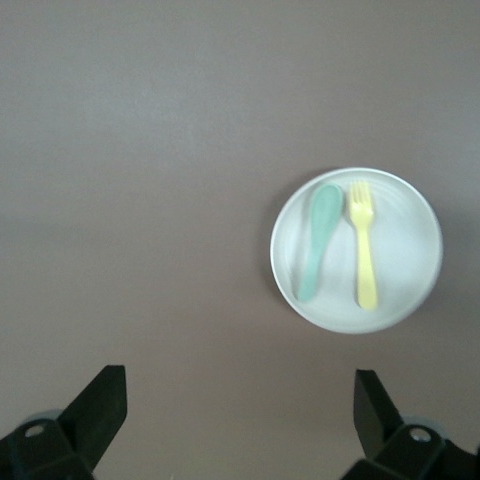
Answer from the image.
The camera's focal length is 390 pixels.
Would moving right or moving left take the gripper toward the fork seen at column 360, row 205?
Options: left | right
right
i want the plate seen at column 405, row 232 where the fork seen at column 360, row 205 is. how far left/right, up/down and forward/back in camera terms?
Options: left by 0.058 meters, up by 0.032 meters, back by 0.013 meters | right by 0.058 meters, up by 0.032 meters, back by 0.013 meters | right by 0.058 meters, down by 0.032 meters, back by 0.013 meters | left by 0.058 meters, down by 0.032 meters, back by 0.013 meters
left by 0.058 meters, up by 0.032 meters, back by 0.013 meters
